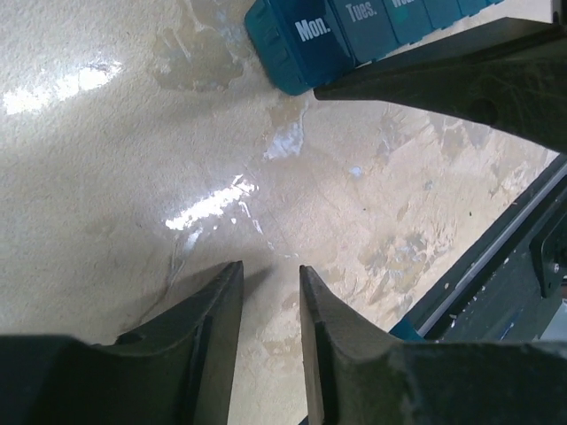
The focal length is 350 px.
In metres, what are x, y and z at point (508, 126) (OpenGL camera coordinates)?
(0.054, 0.022, -0.084)

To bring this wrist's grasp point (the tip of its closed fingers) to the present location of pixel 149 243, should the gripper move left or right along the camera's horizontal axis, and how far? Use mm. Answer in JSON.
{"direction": "left", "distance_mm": 44}

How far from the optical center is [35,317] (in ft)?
0.366

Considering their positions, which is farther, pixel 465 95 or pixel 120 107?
pixel 120 107

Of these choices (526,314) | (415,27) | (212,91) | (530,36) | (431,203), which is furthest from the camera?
(526,314)

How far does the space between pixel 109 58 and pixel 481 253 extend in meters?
0.292

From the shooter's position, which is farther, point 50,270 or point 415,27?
point 415,27

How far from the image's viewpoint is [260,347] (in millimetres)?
165

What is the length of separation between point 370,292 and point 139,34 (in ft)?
0.568

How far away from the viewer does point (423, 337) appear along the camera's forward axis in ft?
0.842

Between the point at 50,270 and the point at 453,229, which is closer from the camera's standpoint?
the point at 50,270

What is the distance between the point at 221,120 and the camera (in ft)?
0.460

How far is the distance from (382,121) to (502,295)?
21.5 cm

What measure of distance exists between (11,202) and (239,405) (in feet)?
0.414

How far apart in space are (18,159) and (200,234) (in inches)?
2.53

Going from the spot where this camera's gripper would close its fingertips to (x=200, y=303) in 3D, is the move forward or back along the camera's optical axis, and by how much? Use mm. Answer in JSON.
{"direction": "back", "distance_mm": 51}

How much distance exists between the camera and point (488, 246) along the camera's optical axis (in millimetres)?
292

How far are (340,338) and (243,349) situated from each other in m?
0.099

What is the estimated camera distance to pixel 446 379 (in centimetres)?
3.1

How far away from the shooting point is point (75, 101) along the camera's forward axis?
0.364 ft

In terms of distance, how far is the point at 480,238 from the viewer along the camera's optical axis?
0.920 ft

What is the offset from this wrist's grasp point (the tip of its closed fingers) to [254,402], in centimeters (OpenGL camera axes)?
(-0.9, -6.7, -1.9)

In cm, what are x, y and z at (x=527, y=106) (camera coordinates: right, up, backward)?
(5.3, 2.4, -7.6)

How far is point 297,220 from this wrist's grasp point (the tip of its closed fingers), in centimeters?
3.2

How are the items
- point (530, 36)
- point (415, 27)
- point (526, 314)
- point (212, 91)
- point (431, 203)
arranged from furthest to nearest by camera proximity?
point (526, 314)
point (431, 203)
point (415, 27)
point (212, 91)
point (530, 36)

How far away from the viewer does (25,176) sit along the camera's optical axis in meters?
0.106

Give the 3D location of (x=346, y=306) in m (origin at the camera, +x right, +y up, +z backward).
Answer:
(0.016, -0.026, -0.097)
